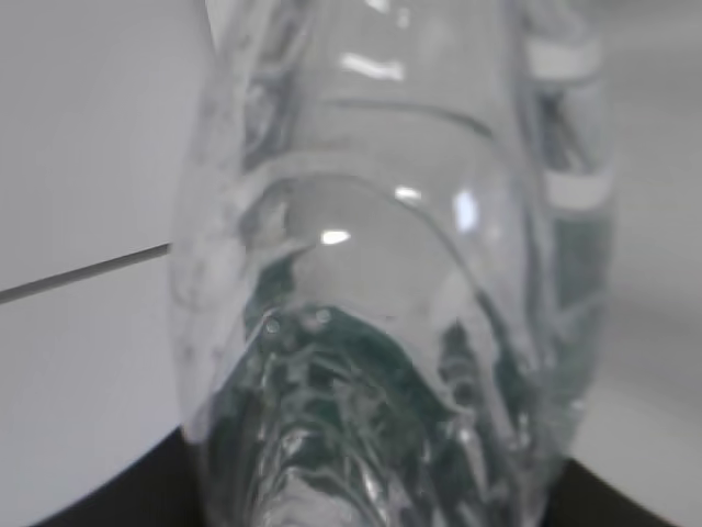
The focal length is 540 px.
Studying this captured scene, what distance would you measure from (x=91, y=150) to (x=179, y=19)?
0.362 feet

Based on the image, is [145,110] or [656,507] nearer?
[656,507]

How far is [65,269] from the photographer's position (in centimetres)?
34.3

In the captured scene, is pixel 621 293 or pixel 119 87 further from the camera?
pixel 119 87

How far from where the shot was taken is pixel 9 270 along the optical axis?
12.73 inches

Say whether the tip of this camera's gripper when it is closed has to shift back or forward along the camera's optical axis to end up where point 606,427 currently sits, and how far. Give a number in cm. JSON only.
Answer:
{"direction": "forward", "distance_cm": 11.0}

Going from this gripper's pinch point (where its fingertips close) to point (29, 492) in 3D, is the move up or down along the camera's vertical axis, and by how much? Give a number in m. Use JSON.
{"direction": "down", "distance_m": 0.126}

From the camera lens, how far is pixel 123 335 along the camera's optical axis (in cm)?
37.3

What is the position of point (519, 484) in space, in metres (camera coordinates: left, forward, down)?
(-0.024, 0.078, 0.034)

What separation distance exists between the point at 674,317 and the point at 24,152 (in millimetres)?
344

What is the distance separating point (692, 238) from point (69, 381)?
356 mm

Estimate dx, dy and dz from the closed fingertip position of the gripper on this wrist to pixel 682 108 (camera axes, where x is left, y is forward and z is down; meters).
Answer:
(-0.104, 0.054, -0.076)

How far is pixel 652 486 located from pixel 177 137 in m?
0.339

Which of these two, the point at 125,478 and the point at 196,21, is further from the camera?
the point at 196,21

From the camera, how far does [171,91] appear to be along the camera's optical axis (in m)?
0.375

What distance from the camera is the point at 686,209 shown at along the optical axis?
0.599 ft

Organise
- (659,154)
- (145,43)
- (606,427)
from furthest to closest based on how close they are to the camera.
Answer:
(145,43), (606,427), (659,154)

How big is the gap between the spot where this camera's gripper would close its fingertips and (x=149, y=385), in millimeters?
315

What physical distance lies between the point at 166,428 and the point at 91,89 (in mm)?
244

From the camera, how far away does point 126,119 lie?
0.358 meters

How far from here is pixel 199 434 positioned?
0.087m

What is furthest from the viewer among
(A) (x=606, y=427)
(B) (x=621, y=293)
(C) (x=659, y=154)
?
(A) (x=606, y=427)

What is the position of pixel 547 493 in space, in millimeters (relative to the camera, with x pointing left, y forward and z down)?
(-26, 73, 33)

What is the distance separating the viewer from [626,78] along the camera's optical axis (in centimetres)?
18.5

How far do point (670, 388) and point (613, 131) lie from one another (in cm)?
9.8

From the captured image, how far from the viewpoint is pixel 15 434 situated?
0.338 m

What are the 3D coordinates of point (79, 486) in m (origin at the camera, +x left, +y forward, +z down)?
(0.183, 0.368, 0.163)
